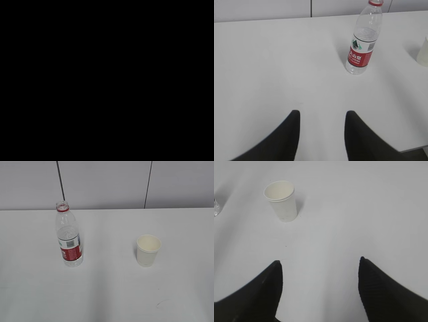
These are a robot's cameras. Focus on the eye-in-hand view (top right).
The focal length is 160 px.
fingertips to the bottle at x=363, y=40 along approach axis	29.7 cm
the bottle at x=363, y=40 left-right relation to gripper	Right
